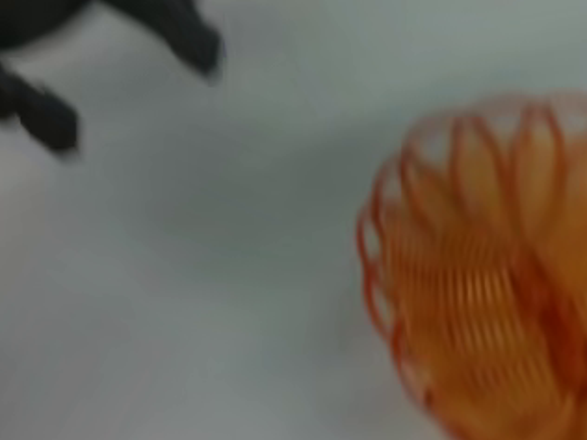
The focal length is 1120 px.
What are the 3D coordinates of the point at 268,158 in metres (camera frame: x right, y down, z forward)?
(-0.012, -0.030, 0.558)

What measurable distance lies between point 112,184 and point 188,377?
0.457 ft

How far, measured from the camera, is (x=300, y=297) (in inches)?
19.25

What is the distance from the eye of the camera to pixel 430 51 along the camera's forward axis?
1.910 ft

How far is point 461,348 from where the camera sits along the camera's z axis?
0.437m

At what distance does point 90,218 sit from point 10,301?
5.6cm

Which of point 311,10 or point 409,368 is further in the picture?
point 311,10

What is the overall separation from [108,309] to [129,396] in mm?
53

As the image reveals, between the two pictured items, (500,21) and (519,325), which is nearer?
(519,325)

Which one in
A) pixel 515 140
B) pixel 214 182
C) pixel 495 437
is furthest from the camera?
pixel 214 182

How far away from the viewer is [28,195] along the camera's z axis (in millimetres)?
588

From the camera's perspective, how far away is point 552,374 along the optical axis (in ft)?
1.368

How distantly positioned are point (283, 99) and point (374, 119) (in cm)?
5.7

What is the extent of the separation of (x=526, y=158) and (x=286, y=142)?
0.462 feet

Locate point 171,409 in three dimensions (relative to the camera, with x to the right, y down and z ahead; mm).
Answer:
(-49, 77, 467)

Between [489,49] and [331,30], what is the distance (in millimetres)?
95

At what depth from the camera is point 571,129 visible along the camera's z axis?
20.12 inches

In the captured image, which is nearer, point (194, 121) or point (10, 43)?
point (10, 43)

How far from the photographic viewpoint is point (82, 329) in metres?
0.512

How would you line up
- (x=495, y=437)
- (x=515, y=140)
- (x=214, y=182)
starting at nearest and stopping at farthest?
(x=495, y=437) → (x=515, y=140) → (x=214, y=182)

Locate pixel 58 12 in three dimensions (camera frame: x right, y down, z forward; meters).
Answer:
(-0.092, -0.083, 0.460)

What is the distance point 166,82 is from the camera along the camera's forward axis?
625mm

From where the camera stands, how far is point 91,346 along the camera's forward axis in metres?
0.504
